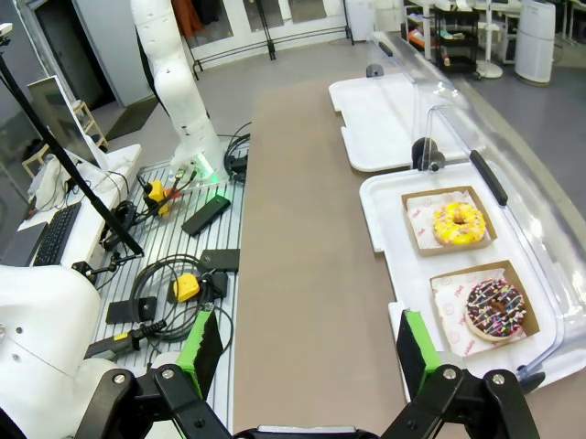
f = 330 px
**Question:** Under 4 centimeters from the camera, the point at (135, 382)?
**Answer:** no

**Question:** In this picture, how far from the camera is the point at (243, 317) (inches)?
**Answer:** 20.6 inches

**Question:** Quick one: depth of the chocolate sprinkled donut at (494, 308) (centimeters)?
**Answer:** 39.1 centimeters

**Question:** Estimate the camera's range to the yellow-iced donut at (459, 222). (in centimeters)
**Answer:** 51.4 centimeters

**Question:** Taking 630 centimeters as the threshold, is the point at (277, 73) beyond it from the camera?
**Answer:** no

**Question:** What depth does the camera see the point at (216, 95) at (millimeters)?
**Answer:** 3262 millimeters

